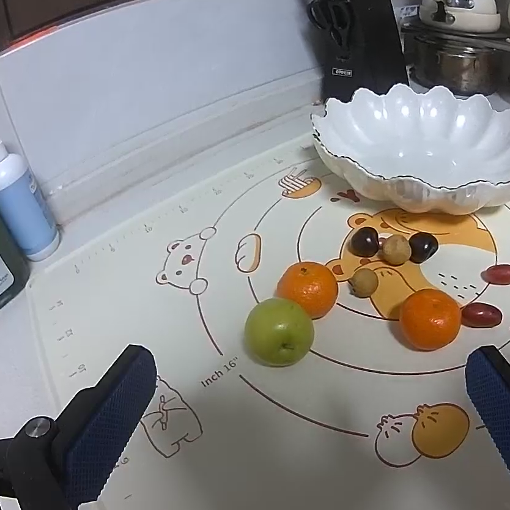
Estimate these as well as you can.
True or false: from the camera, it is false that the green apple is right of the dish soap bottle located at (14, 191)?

False

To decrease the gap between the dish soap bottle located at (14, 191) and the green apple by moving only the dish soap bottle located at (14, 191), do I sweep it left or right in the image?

Right

